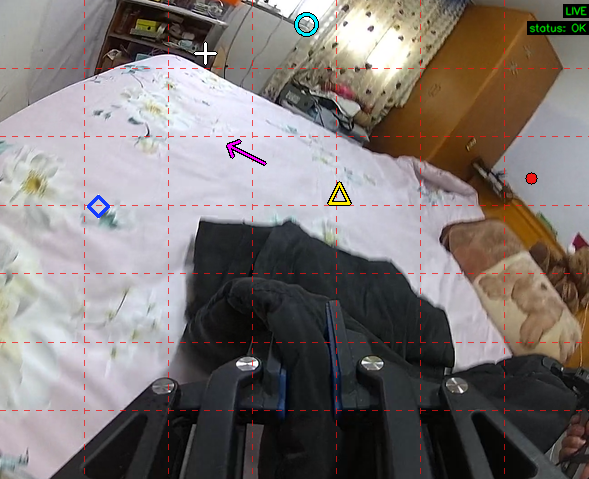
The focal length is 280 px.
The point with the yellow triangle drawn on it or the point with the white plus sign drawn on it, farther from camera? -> The farther one is the point with the white plus sign drawn on it.
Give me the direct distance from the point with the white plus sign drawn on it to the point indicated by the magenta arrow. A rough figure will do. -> About 1303 millimeters apart.
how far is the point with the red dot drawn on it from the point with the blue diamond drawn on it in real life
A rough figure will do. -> Roughly 2077 millimeters in a straight line.
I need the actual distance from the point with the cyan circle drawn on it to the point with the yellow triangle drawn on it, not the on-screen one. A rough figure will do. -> Straight line: 1644 millimeters.
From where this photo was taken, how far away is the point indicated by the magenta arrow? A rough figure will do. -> I'd say 653 millimeters.
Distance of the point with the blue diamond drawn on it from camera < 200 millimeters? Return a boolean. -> false
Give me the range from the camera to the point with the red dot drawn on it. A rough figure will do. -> Estimated at 1278 millimeters.
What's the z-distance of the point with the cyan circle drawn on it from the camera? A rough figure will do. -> Maybe 1597 millimeters.
